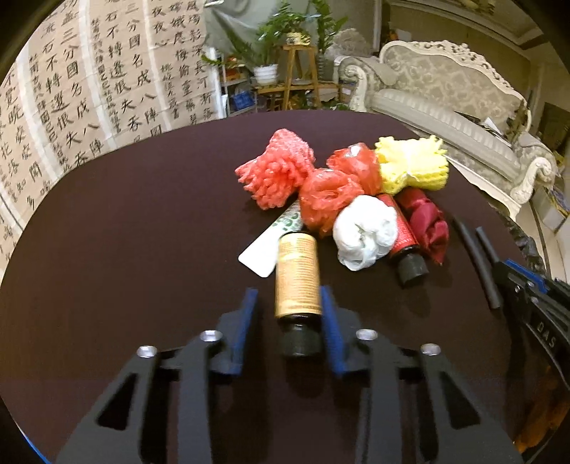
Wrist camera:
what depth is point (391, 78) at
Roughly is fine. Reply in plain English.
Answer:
In camera coordinates, point (391, 78) has a depth of 137 cm.
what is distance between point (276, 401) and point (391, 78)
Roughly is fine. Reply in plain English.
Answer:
distance from point (276, 401) to point (391, 78) is roughly 219 cm
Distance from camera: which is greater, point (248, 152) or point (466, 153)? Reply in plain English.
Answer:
Comparing point (248, 152) with point (466, 153), the object at greater depth is point (466, 153).
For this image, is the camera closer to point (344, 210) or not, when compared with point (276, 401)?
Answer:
nope
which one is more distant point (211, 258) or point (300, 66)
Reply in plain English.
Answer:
When point (211, 258) and point (300, 66) are compared by camera distance, the farther is point (300, 66).
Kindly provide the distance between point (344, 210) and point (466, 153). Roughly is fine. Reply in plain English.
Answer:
Measured point to point, point (344, 210) and point (466, 153) are 165 cm apart.
